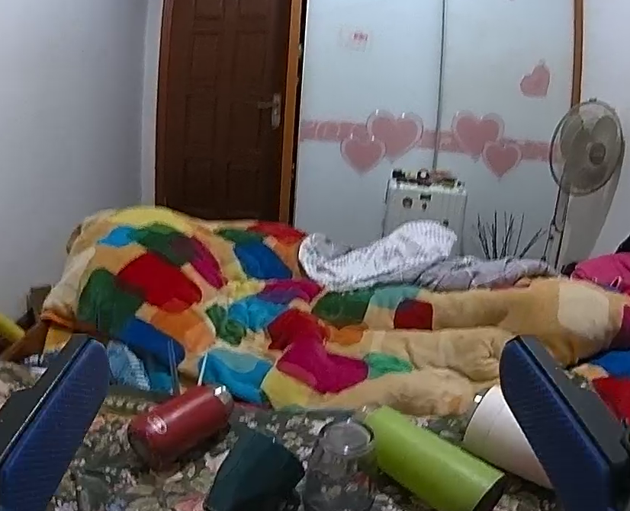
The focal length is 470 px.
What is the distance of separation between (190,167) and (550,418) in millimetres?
3019

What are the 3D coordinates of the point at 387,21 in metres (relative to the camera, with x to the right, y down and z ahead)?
(0.360, -1.137, 2.076)

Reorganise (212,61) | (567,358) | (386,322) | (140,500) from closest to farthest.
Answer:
(140,500)
(567,358)
(386,322)
(212,61)

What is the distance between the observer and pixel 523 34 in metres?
2.05

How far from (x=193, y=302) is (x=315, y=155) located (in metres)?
1.53

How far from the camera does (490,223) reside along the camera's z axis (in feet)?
7.63

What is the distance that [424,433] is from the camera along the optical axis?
1.470 ft

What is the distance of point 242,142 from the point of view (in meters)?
2.85

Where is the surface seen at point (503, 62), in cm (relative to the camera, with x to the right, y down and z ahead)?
(96.8, -96.1, 210.0)

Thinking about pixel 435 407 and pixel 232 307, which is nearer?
pixel 435 407

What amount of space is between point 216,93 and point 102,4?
0.96 m

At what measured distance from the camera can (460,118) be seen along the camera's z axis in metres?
2.20

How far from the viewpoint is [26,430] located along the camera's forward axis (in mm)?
76

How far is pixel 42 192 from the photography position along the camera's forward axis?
174.4cm

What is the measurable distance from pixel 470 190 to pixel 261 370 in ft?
5.98

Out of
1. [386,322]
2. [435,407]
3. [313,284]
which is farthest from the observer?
[313,284]

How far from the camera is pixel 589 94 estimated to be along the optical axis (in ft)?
6.66

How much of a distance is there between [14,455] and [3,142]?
1780mm

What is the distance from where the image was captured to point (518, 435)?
0.43m

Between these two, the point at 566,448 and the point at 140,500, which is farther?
the point at 140,500

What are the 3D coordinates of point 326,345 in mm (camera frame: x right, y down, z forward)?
(23, 171, 883)

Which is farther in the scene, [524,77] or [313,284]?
[524,77]

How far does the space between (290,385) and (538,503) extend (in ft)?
1.41
